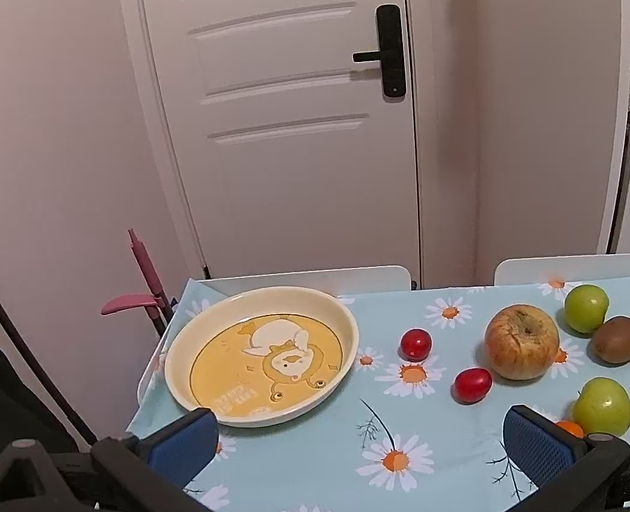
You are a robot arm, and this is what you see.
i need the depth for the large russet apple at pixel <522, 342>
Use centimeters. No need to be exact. The z-distance from the camera to the large russet apple at pixel <522, 342> is 36 cm.
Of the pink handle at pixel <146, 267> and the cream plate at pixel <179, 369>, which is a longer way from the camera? Comparing how far the pink handle at pixel <146, 267> and the cream plate at pixel <179, 369> are from the camera, the farther is the pink handle.
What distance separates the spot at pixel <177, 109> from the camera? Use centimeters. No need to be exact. From the viewpoint of this photo, the spot at pixel <177, 109> is 134 cm away.
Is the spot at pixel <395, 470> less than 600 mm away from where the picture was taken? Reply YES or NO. YES
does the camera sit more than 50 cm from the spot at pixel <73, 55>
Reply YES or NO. YES
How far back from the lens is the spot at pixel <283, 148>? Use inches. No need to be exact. Measured from the camera, the spot at pixel <283, 148> is 54 in away.
